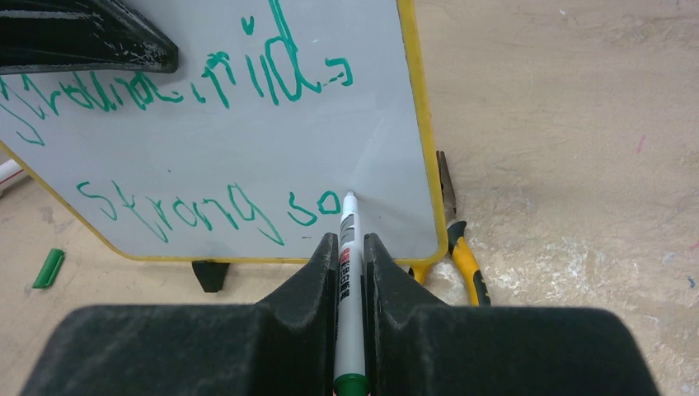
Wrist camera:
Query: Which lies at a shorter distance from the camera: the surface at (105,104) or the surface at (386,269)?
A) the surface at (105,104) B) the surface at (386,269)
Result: B)
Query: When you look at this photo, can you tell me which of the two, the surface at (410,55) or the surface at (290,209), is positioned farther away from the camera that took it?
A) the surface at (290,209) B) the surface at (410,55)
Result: A)
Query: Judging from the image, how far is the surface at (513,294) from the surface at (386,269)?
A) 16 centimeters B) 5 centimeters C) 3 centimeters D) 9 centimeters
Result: A)
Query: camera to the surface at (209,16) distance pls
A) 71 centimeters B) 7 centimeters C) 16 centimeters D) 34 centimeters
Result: C)
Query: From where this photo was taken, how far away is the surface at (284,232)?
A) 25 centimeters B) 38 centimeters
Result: A)
